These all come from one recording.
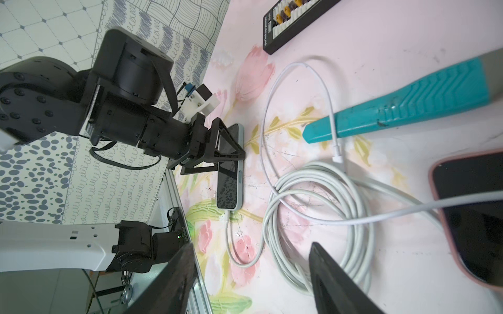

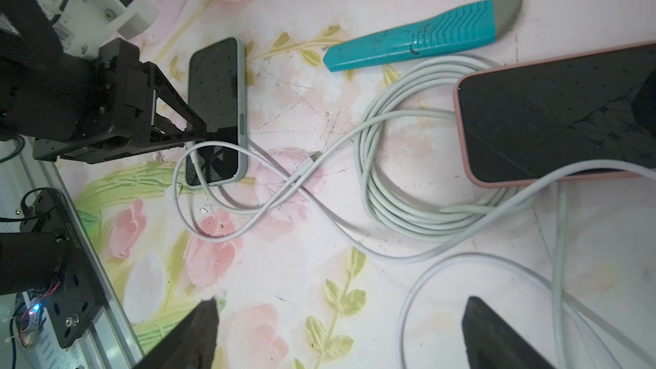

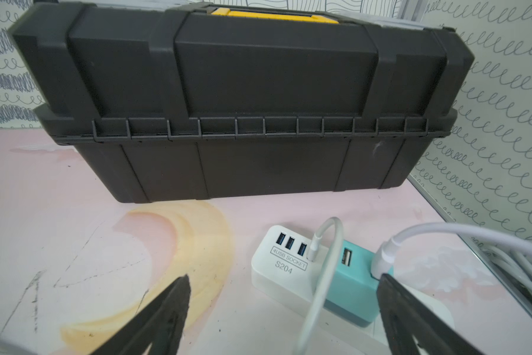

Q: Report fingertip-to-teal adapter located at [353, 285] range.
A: About 55 mm from the teal adapter located at [353, 285].
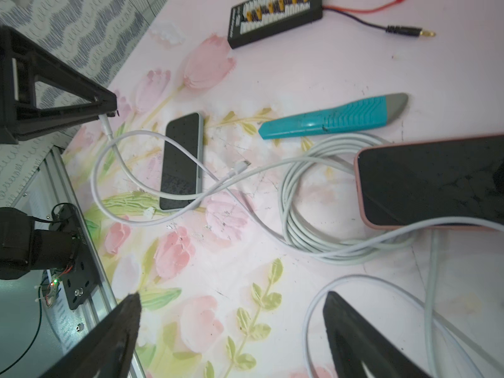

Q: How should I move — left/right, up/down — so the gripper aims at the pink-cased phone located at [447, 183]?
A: Needs 192 mm to the right and 5 mm up to point at the pink-cased phone located at [447, 183].
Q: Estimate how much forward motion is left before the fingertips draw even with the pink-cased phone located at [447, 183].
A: About 107 mm along the axis.
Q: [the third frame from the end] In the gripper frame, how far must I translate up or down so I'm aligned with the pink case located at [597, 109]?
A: Should be 29 mm up.
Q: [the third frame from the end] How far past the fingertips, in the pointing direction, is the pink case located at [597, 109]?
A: About 113 mm.
